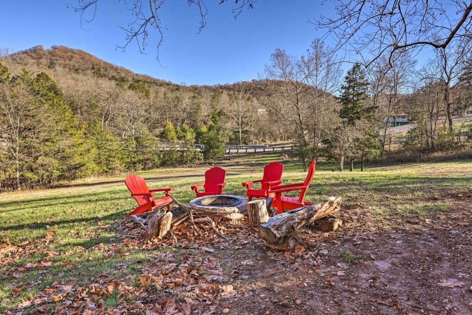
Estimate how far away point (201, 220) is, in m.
4.277
